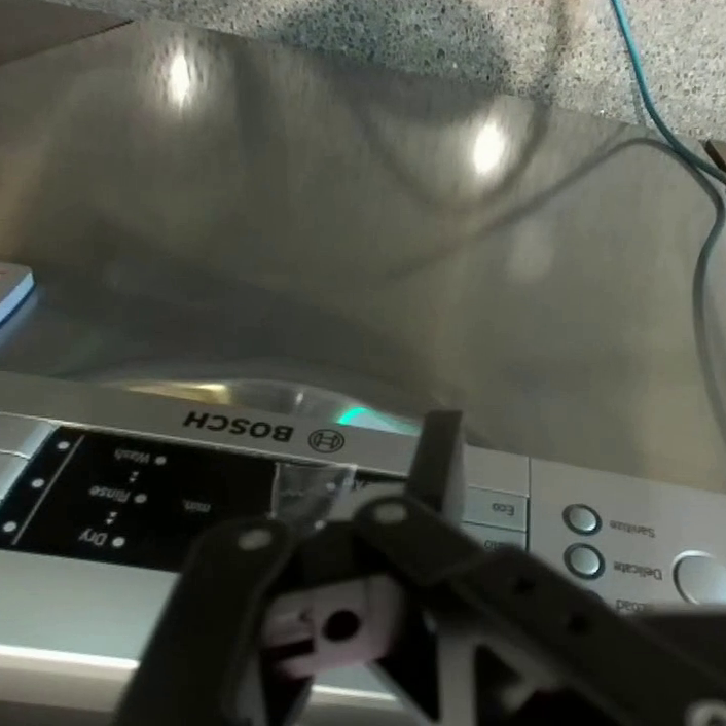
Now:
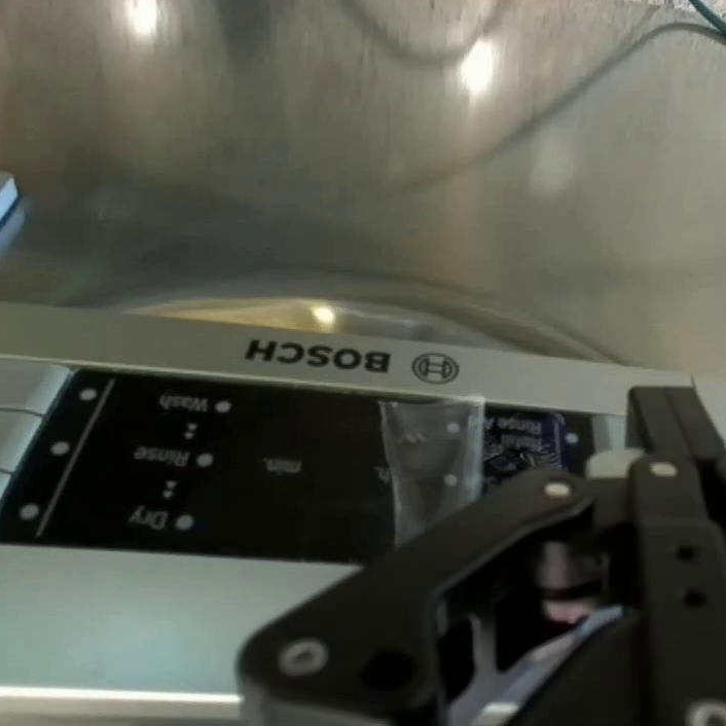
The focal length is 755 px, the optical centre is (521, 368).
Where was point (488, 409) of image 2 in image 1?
[359, 474]
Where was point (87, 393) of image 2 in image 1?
[63, 444]
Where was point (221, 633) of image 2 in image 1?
[130, 620]
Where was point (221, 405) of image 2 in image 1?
[159, 459]
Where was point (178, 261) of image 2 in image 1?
[153, 343]
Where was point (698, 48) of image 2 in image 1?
[652, 166]
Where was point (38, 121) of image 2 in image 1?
[60, 220]
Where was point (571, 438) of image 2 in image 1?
hidden
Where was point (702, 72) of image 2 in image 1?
[648, 190]
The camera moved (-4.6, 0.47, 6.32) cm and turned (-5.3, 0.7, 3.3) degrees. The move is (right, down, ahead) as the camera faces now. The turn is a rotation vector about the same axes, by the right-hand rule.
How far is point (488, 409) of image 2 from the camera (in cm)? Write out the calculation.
Match in image 1: (359, 474)
Lens distortion: small
Without the rotation = (359, 474) rotated by (5.3, -0.7, -3.3) degrees = (355, 413)
Disparity in x = 355 − 488 = -133 px
Pixels from centre = 355 − 521 = -166 px
Depth = (focal length × move right − pixels from centre × move ahead) / disparity = (755 × (-4.6) − (-166) × 6.32) / (-133) = (-3473 − (-1049.12)) / (-133) = -2423.88 / (-133) = 18.2 cm
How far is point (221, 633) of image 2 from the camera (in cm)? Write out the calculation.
Match in image 1: (130, 620)
Lens distortion: small
Without the rotation = (130, 620) rotated by (5.3, -0.7, -3.3) degrees = (142, 567)
Disparity in x = 142 − 221 = -79 px
Pixels from centre = 142 − 521 = -379 px
Depth = (focal length × move right − pixels from centre × move ahead) / disparity = (755 × (-4.6) − (-379) × 6.32) / (-79) = (-3473 − (-2395.28)) / (-79) = -1077.72 / (-79) = 13.6 cm
